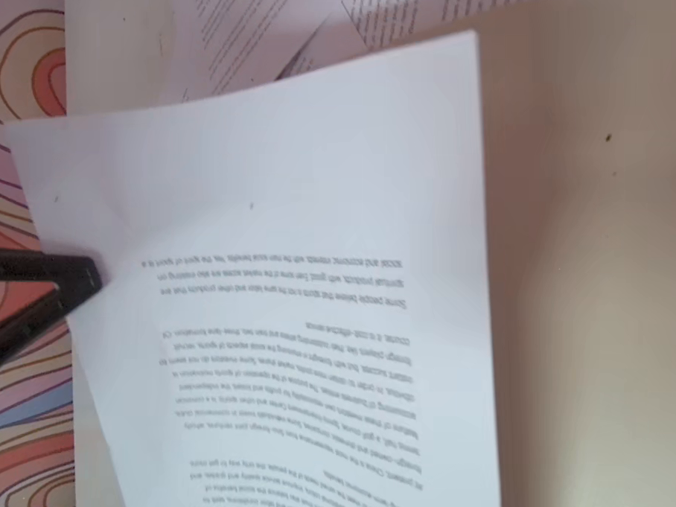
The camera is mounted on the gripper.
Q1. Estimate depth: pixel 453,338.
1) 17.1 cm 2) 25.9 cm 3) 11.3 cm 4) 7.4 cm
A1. 1)

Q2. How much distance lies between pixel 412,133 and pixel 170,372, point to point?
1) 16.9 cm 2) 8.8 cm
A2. 1)

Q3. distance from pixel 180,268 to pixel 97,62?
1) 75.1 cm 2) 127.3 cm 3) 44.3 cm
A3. 3)

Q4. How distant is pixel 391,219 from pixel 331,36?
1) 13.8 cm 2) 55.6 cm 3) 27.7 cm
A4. 1)

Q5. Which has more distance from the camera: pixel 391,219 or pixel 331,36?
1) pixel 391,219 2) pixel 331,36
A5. 2)

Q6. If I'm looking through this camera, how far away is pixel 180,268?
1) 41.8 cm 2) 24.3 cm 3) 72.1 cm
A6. 2)

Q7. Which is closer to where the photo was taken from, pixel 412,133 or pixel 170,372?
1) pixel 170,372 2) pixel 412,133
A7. 2)

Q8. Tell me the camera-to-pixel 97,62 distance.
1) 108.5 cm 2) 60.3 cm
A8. 2)

